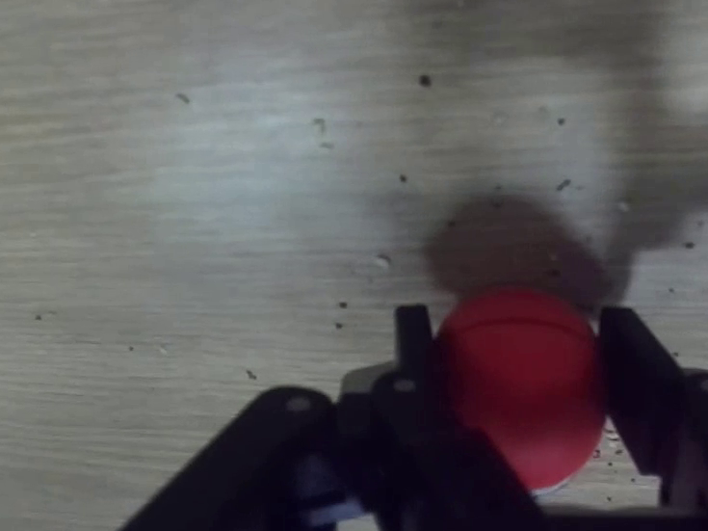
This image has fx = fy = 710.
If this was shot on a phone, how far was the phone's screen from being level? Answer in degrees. 45
